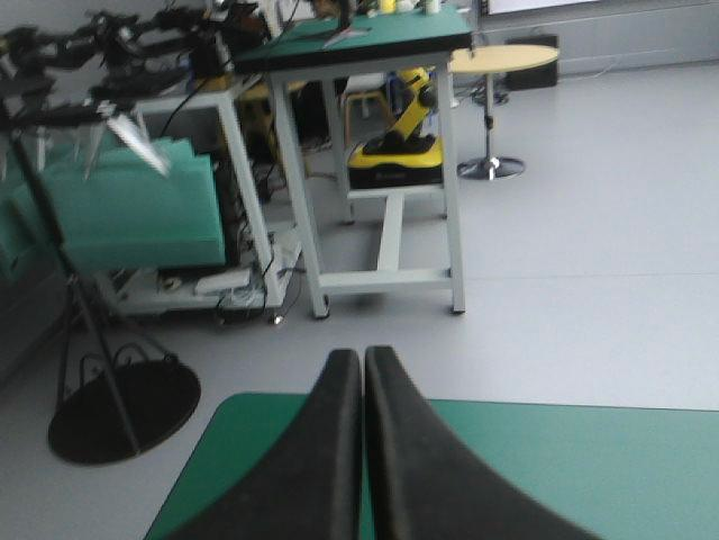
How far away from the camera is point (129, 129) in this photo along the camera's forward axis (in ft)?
4.969

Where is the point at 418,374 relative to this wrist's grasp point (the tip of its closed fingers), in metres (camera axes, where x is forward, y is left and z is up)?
(1.501, -0.184, -0.353)

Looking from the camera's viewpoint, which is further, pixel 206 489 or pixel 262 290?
pixel 262 290

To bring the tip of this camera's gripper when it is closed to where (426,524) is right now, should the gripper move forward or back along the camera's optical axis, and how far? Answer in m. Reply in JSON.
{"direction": "back", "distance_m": 0.060}

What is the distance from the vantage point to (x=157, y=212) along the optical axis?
1.617 meters

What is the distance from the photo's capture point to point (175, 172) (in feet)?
5.160

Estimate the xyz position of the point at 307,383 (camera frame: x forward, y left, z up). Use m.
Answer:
(1.637, 0.140, -0.415)

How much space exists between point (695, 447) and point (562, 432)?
5.01 inches

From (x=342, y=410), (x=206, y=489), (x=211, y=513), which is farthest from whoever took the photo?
(x=206, y=489)

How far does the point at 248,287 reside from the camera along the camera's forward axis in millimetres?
1978

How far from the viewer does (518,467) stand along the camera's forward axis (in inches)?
21.74

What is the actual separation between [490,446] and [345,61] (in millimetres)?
1172

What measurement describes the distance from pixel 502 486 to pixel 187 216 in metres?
1.653

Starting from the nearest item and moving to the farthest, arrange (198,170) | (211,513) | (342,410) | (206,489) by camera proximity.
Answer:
(211,513) < (342,410) < (206,489) < (198,170)

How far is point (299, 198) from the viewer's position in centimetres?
172.8

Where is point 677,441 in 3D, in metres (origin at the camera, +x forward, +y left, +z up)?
(0.573, -0.330, -0.204)

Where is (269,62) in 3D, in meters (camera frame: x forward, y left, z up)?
(1.518, 0.234, 0.489)

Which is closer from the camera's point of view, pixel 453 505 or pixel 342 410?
pixel 453 505

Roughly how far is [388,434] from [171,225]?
165.4cm

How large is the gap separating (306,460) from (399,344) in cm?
170.1

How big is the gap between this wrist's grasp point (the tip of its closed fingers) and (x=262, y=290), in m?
1.893

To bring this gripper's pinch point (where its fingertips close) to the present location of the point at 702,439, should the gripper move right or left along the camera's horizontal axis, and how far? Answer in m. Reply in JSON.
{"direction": "right", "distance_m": 0.353}

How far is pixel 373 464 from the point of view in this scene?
0.095 metres

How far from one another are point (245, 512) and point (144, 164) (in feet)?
5.298

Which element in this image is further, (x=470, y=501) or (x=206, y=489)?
(x=206, y=489)

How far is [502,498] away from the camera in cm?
6.6

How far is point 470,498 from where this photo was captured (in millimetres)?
66
